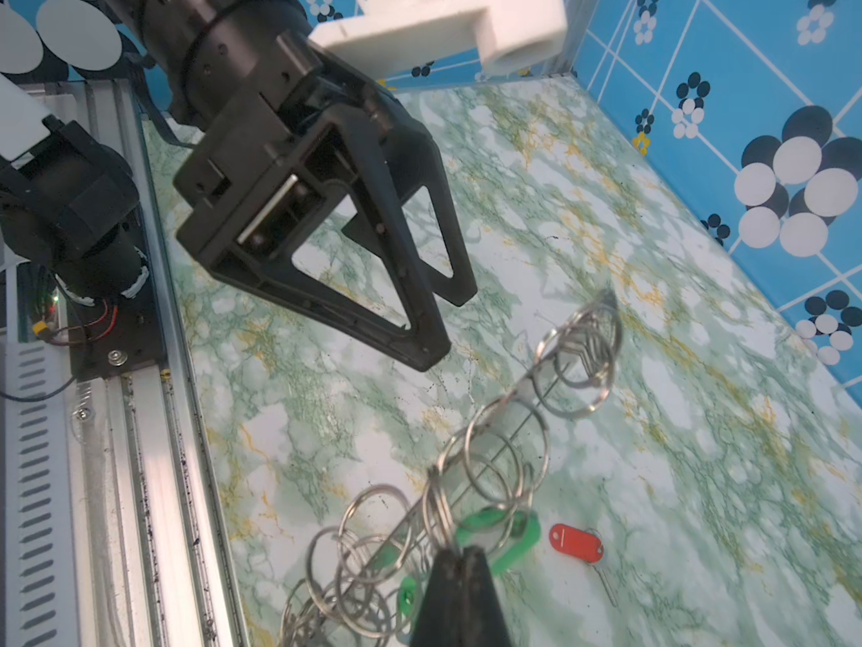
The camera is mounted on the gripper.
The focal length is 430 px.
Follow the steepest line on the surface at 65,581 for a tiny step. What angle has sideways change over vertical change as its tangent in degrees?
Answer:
90
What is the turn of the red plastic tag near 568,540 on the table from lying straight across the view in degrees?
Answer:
21
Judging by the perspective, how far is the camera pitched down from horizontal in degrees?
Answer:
57
